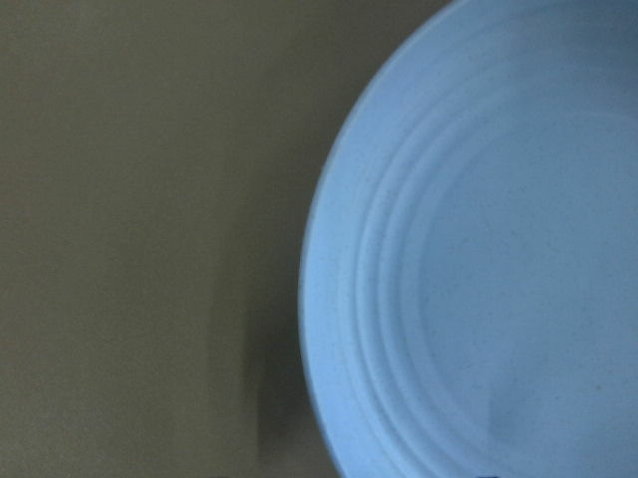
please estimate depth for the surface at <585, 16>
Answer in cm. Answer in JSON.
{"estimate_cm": 16.3}
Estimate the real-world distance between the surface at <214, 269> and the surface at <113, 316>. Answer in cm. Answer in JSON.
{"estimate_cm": 3.9}
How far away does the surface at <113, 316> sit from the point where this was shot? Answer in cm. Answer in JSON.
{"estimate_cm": 16.2}
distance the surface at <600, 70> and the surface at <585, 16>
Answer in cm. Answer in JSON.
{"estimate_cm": 2.1}
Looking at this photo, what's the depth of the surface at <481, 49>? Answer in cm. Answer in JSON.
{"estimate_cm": 15.8}
